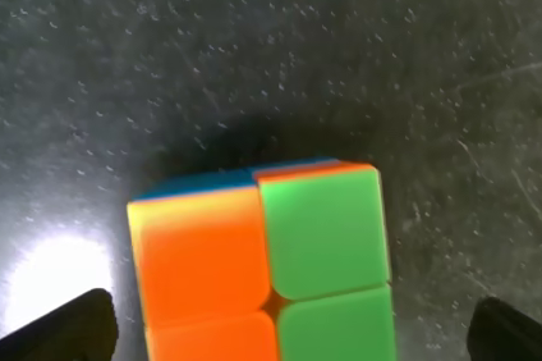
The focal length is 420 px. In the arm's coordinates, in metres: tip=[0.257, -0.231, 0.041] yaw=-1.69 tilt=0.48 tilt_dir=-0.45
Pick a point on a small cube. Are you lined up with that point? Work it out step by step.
Small cube: pixel (263, 278)
Spot straight below the gripper: (294, 301)
Error right in the picture ≈ -0.008 m
Error up in the picture ≈ 0.008 m
Picture right, in the arm's axes = (cos(yaw), sin(yaw)) = (cos(-1.69), sin(-1.69)) = (-0.119, -0.993)
Picture up, in the arm's axes = (-sin(yaw), cos(yaw)) = (0.993, -0.119)
Move = error right * picture right + error up * picture up = -0.008 * (-0.119, -0.993) + 0.008 * (0.993, -0.119) = (0.009, 0.007) m
Target = tip + move = (0.257, -0.231) + (0.009, 0.007) = (0.266, -0.224) m
Distance to move = sqrt(0.009^2 + 0.007^2) = 0.011 m
Lined up (within 0.02 m)? 0.011 < 0.02, so yes
